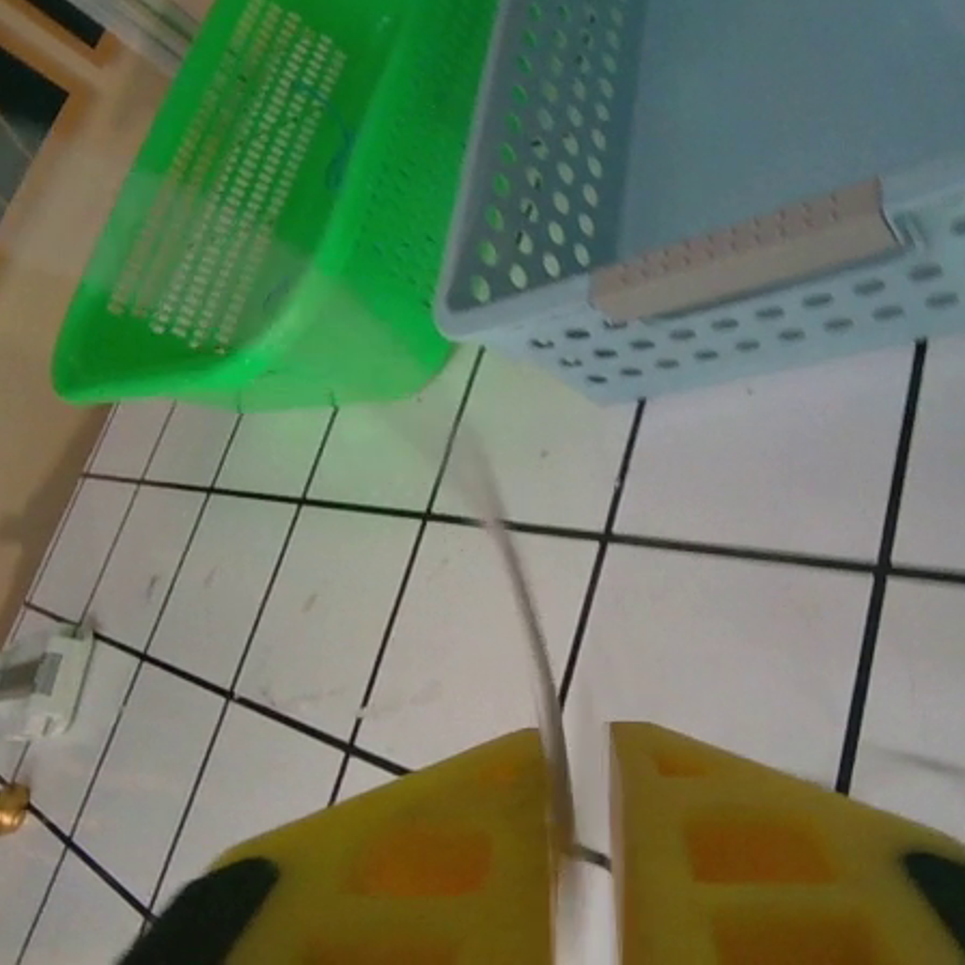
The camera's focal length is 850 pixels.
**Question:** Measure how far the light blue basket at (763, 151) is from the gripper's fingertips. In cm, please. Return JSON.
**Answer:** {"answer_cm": 29}

